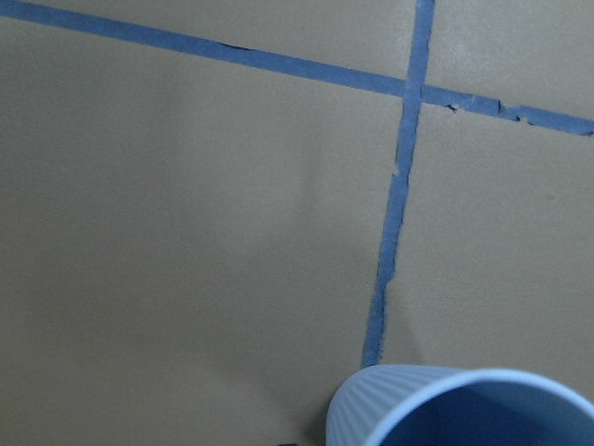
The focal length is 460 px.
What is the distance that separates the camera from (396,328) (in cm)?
22.4

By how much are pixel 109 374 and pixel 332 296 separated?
110 millimetres

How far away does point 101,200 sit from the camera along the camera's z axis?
0.736 feet

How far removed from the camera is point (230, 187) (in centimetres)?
23.0

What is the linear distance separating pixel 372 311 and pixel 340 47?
0.455 ft

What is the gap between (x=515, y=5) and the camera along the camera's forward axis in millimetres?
255

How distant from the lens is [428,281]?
229mm

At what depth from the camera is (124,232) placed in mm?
223

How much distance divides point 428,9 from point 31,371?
0.888 feet

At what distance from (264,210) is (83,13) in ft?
0.459

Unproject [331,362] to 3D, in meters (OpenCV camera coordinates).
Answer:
(0.016, 0.067, 0.220)

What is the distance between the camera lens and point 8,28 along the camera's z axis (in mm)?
235

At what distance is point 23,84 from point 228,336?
6.41 inches

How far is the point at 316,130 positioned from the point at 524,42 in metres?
0.127

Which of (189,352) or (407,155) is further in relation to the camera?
(407,155)

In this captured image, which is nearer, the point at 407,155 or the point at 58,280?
the point at 58,280

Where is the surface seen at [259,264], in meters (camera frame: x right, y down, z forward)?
(-0.019, 0.021, 0.225)

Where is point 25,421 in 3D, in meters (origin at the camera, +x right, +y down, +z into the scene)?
(-0.123, 0.090, 0.206)

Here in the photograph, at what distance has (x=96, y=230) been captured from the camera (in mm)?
222

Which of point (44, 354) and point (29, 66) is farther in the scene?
point (29, 66)

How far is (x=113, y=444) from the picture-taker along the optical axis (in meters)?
0.208
